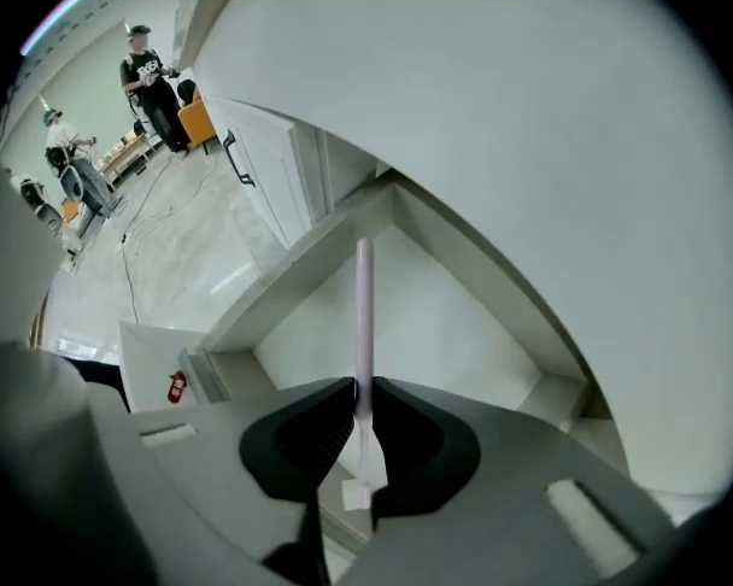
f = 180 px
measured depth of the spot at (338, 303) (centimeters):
16.8
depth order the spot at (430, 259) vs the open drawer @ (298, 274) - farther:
spot at (430, 259)
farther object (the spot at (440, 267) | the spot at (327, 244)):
spot at (440, 267)
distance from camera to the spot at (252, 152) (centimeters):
19.0
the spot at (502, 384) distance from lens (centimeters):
14.2
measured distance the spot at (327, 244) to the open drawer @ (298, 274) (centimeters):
3.3
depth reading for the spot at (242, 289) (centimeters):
70.3
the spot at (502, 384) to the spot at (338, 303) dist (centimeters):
17.9
